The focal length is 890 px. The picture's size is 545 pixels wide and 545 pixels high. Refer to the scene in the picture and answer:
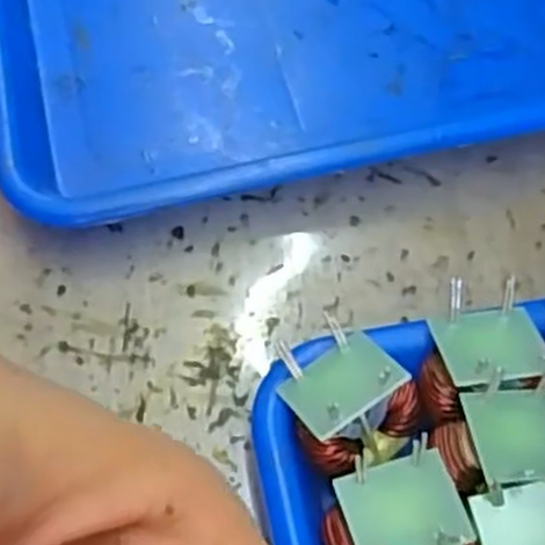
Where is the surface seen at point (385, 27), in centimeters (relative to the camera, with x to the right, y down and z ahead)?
(5.1, -11.2, 39.6)

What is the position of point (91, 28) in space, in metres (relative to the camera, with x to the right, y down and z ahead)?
(-0.081, -0.110, 0.390)

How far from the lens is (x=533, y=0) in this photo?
0.405 meters

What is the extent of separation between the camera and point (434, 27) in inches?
15.60

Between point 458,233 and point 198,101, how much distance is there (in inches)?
4.83

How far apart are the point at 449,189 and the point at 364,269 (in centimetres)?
5.2

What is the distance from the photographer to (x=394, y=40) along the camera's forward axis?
15.45 inches

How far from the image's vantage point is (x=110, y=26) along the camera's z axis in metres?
0.392

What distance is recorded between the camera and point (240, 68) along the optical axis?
1.267ft

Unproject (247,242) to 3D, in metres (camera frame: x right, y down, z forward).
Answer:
(-0.010, -0.012, 0.355)

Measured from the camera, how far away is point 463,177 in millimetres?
371

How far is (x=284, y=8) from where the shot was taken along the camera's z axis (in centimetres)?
40.0

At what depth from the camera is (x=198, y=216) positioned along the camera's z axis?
357 millimetres

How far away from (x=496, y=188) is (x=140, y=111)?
15.3cm

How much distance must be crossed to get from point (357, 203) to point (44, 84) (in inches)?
5.60

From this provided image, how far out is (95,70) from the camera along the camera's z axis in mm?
381
